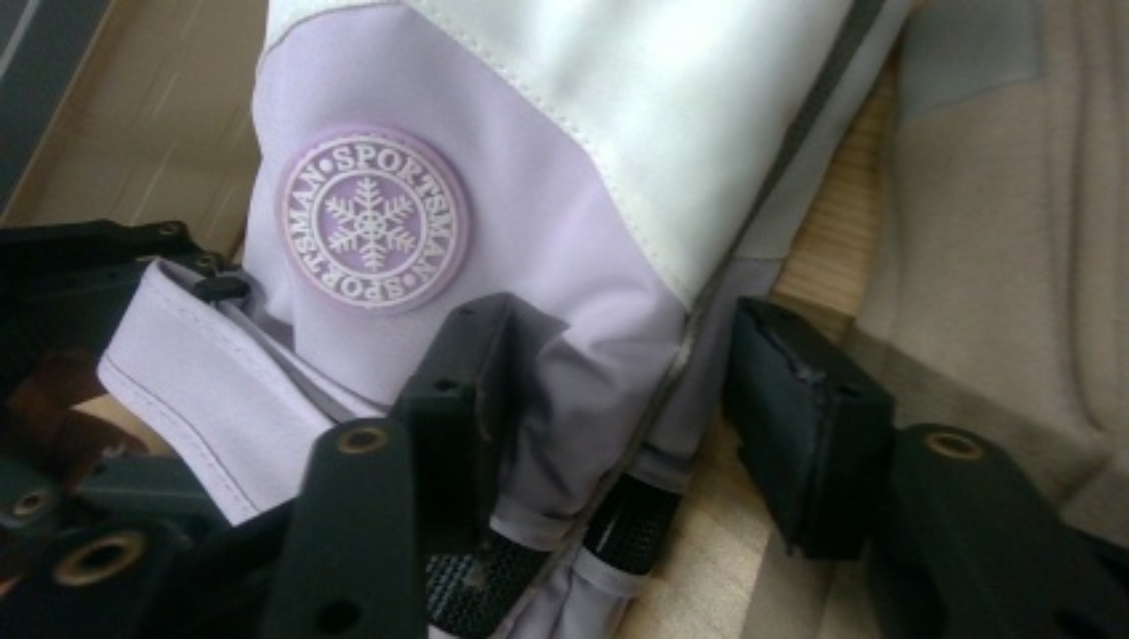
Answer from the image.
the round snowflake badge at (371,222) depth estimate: 9 centimetres.
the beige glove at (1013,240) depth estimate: 8 centimetres.
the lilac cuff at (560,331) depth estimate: 9 centimetres.
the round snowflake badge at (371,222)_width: 3 centimetres.
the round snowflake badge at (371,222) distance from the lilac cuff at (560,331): 4 centimetres.
